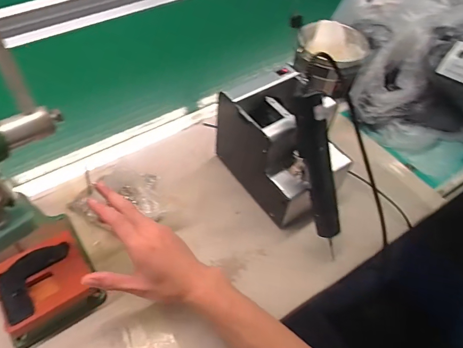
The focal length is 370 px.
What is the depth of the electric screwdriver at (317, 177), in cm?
49.0
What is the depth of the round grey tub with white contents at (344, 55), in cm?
72.5
